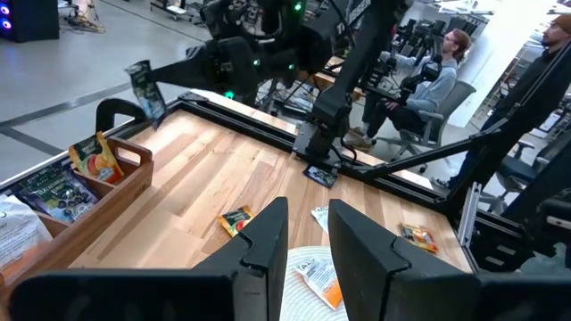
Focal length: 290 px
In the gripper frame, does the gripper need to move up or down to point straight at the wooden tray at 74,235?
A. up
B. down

B.

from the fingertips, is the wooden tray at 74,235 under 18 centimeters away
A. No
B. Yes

A.

